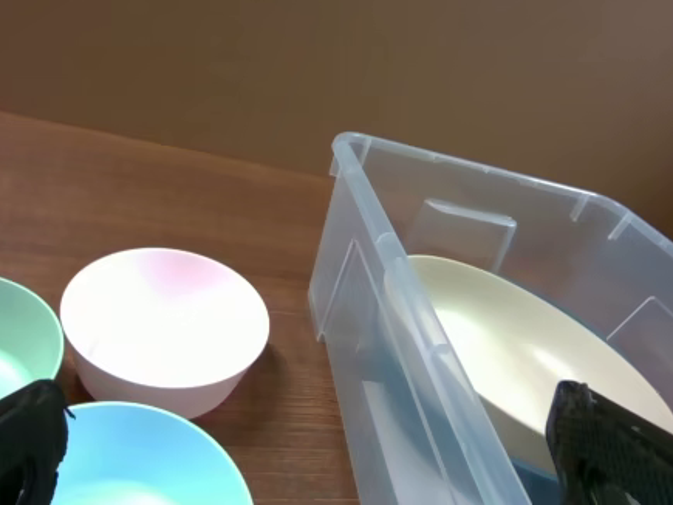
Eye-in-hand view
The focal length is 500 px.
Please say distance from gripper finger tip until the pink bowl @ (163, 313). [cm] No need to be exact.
Distance is 27 centimeters.

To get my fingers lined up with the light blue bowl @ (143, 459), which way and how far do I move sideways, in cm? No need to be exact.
From here, 8 centimeters left.

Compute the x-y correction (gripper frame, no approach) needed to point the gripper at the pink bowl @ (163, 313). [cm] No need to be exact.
To line the gripper up with the pink bowl @ (163, 313) in its own frame, it should move 10 centimeters left and 13 centimeters down.

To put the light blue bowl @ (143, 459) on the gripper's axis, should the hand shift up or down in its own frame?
Move the gripper down.

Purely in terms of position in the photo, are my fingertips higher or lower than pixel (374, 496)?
In the photo, the fingertips appear higher than pixel (374, 496).

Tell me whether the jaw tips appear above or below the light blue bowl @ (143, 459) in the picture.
The jaw tips appear above the light blue bowl @ (143, 459) in the picture.

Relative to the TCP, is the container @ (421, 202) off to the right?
yes

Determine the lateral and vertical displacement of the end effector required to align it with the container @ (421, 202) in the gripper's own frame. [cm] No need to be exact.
Move the gripper 9 centimeters right and 9 centimeters down.

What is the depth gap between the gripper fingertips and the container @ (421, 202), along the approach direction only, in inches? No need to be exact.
12 inches forward.

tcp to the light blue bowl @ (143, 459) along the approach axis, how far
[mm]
Looks like 95 millimeters.

